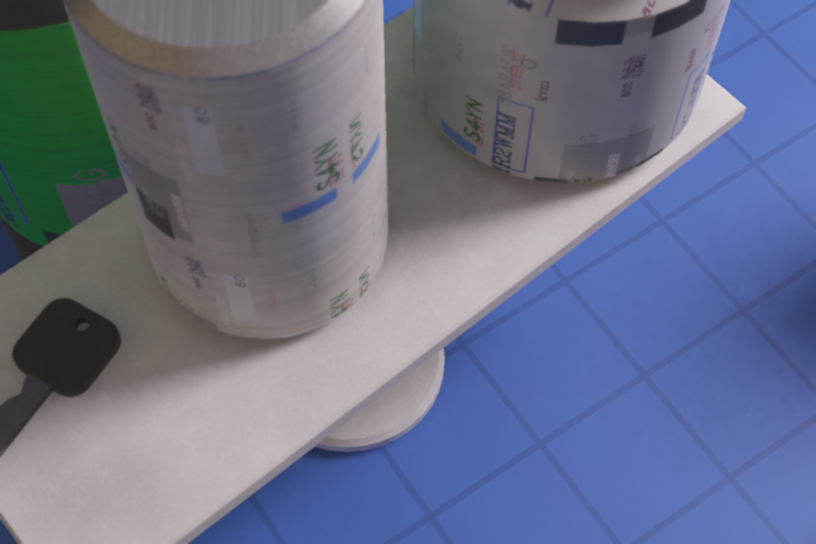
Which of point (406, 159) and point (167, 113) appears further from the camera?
point (406, 159)

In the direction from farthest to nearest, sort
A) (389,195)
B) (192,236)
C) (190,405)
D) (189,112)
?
(389,195), (190,405), (192,236), (189,112)

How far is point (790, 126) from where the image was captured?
0.510 metres

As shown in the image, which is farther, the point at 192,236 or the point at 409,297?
the point at 409,297

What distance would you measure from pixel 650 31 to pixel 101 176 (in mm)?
170

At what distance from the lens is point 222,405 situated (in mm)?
350

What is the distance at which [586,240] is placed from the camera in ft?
1.593

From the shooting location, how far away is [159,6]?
10.19 inches

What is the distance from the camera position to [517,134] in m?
0.361

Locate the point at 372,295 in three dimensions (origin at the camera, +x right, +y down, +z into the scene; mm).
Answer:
(-10, 6, 366)

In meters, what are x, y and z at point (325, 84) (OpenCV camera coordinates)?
(-0.017, -0.038, 0.271)

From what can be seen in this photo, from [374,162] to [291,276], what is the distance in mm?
36

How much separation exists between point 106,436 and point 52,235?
0.104 m

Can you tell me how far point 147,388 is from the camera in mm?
353

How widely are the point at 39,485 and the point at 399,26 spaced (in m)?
0.175

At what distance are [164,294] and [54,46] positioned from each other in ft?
0.238

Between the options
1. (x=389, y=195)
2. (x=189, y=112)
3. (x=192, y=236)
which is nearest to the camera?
(x=189, y=112)

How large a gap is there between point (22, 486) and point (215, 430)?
0.051m

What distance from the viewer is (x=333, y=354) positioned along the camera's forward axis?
1.173ft

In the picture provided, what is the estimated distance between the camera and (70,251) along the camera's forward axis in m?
0.373

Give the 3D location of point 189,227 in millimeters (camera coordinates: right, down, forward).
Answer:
(-51, -10, 309)

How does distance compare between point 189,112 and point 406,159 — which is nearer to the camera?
point 189,112

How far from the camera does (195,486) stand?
1.114 ft
